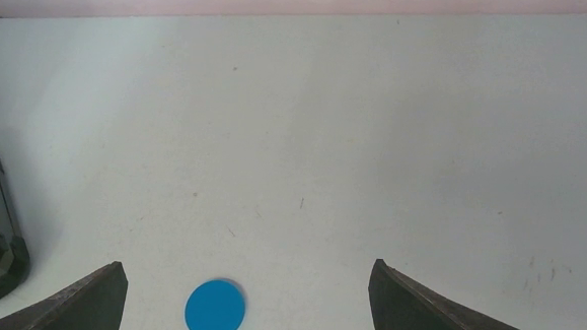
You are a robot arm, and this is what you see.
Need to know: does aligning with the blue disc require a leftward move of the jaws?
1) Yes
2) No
1
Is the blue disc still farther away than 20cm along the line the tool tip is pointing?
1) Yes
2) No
2
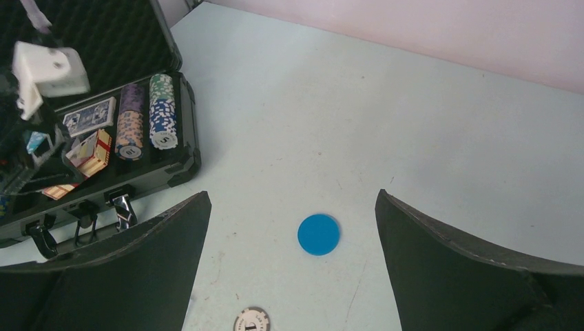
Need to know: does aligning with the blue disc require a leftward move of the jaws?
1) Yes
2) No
2
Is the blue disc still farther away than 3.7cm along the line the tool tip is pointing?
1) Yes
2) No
1
